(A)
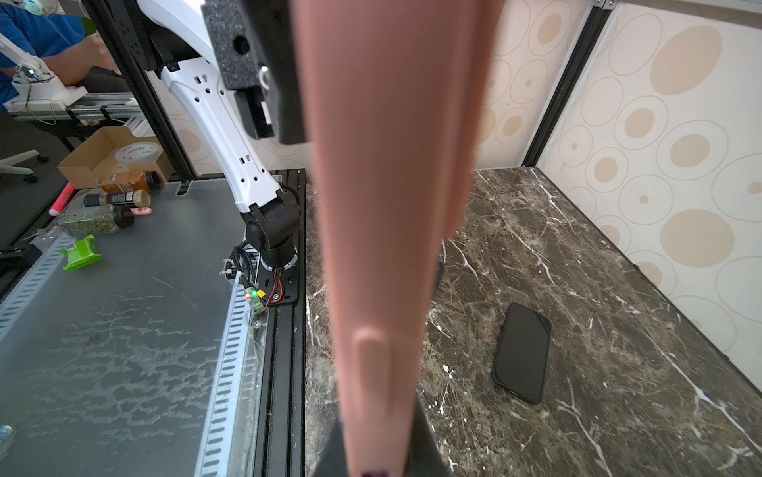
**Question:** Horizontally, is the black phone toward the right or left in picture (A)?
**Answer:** right

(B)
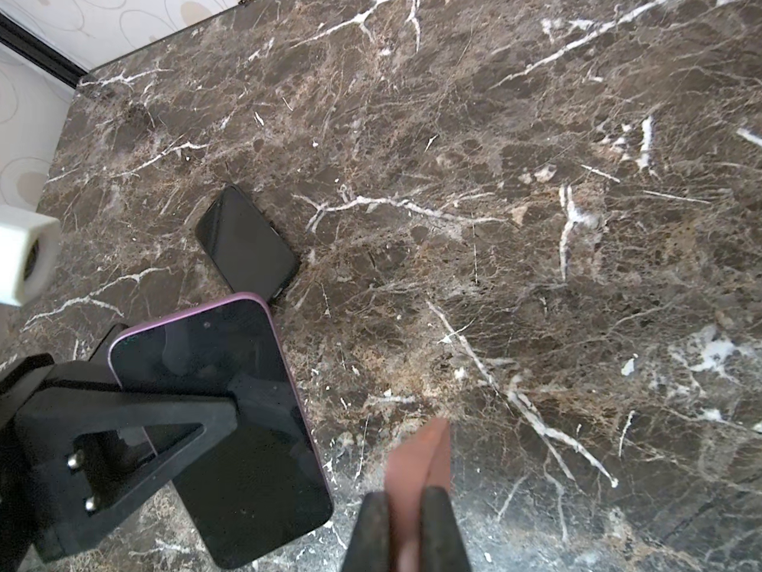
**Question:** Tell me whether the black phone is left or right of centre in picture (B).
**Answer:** left

